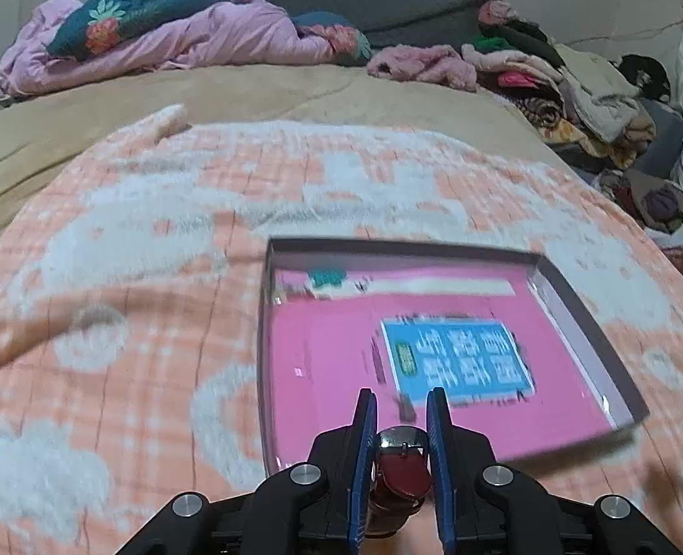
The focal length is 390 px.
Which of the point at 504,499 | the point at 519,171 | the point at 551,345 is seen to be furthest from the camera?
the point at 519,171

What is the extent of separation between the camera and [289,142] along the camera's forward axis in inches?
24.45

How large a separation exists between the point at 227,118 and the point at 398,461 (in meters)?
0.769

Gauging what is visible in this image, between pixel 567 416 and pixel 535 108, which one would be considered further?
pixel 535 108

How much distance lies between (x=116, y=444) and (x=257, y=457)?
10.3cm

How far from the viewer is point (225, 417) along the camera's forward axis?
24.4 centimetres

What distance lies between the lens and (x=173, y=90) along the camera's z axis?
2.951 feet

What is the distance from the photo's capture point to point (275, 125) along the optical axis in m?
0.686

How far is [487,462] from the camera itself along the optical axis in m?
0.074

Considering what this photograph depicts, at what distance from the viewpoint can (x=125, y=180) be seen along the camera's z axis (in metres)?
0.473

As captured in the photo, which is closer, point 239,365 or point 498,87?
point 239,365

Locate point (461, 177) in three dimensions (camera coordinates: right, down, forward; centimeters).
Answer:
(20.0, -17.4, 62.3)

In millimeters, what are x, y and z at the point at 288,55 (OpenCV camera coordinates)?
(-214, -796, 1211)

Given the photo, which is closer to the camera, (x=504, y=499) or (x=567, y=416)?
(x=504, y=499)

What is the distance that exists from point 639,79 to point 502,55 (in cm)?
86.9

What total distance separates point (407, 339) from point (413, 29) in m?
1.877

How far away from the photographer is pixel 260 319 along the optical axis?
0.271 metres

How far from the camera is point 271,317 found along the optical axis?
318mm

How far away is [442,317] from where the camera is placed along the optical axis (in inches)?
13.49

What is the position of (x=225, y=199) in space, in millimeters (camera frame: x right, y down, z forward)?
(-144, -96, 451)

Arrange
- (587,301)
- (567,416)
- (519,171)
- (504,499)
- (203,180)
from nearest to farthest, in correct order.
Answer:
(504,499) < (567,416) < (587,301) < (203,180) < (519,171)

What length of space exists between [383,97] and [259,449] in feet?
3.248

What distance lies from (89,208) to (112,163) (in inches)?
4.42
